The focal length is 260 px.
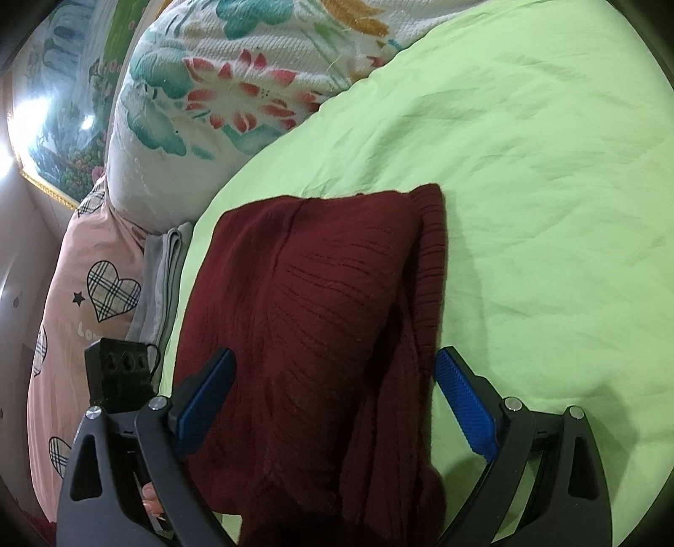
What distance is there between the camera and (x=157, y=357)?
503 millimetres

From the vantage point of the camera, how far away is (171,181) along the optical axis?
47.7 cm

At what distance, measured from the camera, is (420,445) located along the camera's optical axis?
93mm

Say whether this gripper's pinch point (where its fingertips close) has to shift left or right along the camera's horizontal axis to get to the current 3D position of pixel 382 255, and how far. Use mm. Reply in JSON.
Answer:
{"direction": "right", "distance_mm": 20}

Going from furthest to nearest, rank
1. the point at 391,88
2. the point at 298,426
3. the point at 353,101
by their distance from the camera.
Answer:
1. the point at 353,101
2. the point at 391,88
3. the point at 298,426

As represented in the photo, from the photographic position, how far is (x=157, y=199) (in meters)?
0.53

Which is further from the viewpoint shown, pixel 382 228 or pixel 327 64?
pixel 327 64

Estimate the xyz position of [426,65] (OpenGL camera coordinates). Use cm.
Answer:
(9.0, 20.8, -17.8)

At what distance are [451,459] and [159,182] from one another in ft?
2.23

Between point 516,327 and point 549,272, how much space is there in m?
0.03

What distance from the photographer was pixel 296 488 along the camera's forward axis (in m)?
0.09

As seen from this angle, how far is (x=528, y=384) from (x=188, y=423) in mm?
121

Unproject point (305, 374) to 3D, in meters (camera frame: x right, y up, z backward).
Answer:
(-0.012, -0.041, -0.104)

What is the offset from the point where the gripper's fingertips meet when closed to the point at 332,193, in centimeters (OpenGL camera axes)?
(-0.3, 11.7, -10.9)

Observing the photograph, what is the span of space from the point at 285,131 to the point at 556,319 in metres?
0.43

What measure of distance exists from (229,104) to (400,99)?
11.45 inches

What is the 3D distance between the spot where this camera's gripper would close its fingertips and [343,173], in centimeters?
16.9

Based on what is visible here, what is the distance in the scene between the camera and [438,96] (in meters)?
0.15

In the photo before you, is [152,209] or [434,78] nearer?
[434,78]

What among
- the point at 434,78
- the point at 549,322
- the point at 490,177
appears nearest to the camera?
the point at 549,322

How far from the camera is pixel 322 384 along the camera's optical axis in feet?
0.33

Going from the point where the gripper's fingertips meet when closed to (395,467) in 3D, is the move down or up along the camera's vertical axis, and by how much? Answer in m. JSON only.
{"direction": "down", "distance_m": 0.046}

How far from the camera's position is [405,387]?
0.10m

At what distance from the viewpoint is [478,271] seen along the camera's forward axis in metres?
0.11

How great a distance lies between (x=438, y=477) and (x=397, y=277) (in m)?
0.09

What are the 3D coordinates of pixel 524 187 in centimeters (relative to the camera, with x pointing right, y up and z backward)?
(9.7, 4.6, -10.0)

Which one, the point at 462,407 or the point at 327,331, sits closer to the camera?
the point at 462,407
